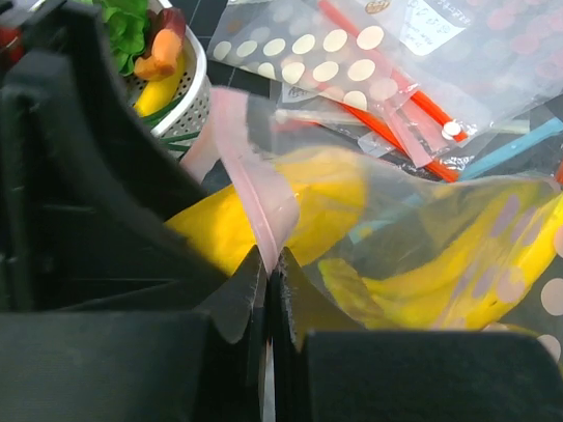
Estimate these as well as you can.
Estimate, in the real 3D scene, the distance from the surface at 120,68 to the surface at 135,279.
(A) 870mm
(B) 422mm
B
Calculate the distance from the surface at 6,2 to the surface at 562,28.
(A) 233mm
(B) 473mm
B
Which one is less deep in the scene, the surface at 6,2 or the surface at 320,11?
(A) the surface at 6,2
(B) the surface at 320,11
A
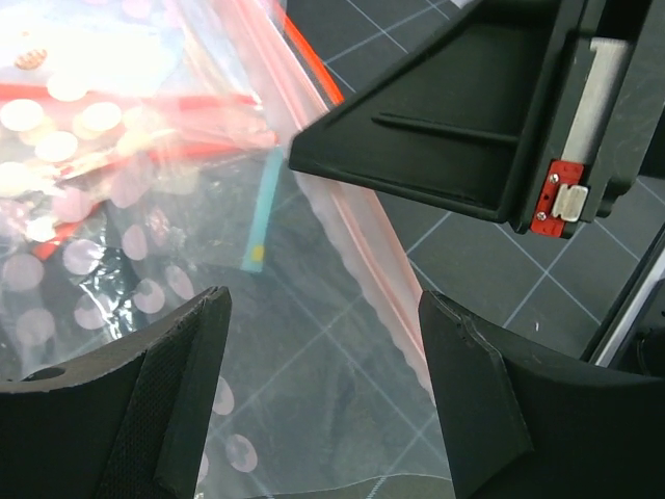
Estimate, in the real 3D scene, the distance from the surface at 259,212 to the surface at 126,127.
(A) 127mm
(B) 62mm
A
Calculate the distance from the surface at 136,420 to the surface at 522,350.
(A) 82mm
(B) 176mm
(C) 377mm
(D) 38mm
A
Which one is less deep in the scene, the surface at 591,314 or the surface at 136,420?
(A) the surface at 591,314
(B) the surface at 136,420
B
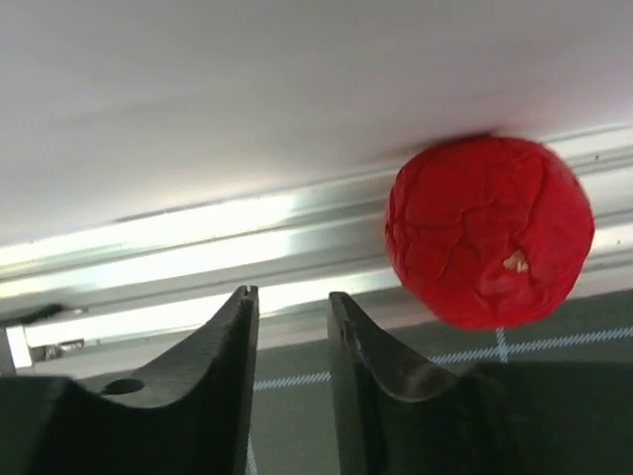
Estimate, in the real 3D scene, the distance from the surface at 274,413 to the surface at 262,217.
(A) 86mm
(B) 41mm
A
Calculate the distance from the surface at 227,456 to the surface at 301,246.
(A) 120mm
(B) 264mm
A
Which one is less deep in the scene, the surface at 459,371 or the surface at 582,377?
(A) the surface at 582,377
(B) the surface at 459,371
A
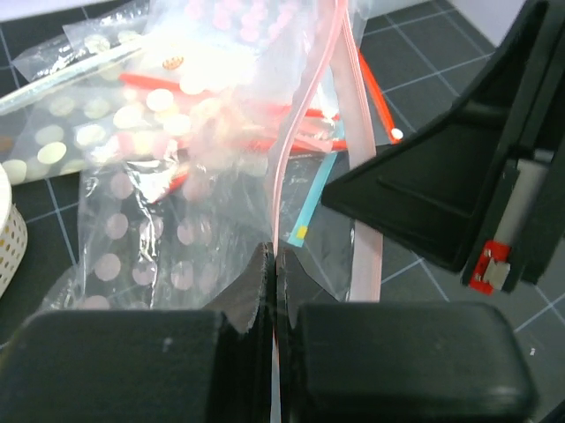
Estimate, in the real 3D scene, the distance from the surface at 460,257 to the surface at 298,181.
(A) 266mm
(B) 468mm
A
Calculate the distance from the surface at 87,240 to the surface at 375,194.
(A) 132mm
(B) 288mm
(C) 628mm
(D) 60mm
B
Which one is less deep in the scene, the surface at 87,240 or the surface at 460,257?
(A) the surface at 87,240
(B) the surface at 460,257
B
